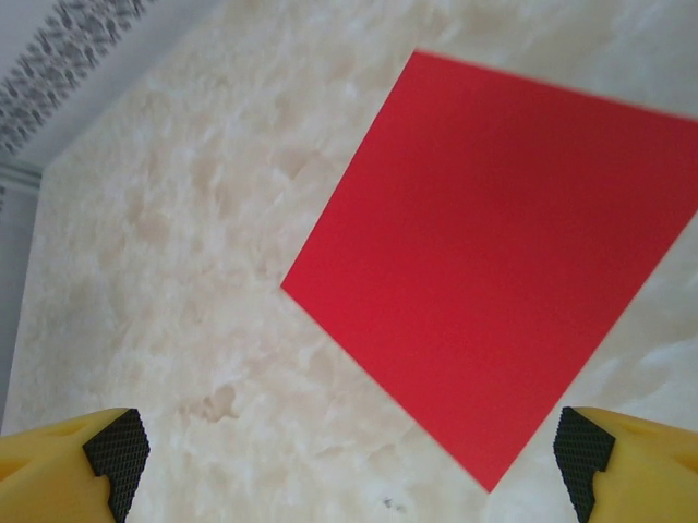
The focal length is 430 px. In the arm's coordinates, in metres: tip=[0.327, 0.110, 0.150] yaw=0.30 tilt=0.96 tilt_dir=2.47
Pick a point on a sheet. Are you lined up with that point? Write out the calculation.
Sheet: pixel (503, 263)
Going straight down, the gripper lands at: (537, 410)
Offset right in the picture ≈ -0.008 m
Offset up in the picture ≈ 0.073 m
Picture right, in the arm's axes = (cos(yaw), sin(yaw)) = (cos(0.30), sin(0.30)) = (0.955, 0.296)
Picture up, in the arm's axes = (-sin(yaw), cos(yaw)) = (-0.296, 0.955)
Move = offset right * picture right + offset up * picture up = -0.008 * (0.955, 0.296) + 0.073 * (-0.296, 0.955) = (-0.029, 0.067) m
Goal = tip + move = (0.327, 0.110) + (-0.029, 0.067) = (0.298, 0.177) m
Length of the move = sqrt((-0.029)^2 + 0.067^2) = 0.073 m
Lined up (within 0.02 m)? 0.073 >= 0.02, so no
